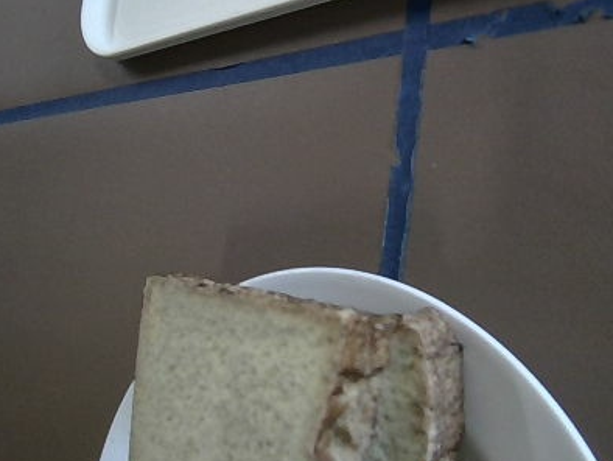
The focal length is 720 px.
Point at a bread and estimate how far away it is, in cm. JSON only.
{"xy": [293, 419], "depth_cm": 16.1}
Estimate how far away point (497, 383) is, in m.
0.187
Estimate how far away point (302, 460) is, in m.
0.157
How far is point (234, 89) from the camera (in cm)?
32.4
